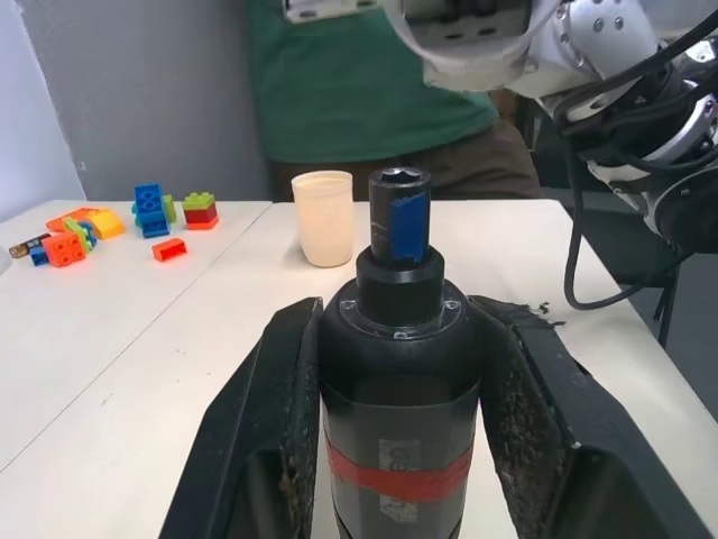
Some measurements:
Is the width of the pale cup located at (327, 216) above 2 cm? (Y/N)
Y

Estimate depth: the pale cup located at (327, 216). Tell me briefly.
Its depth is about 43.4 cm.

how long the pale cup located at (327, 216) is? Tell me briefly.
It measures roughly 10.1 cm.

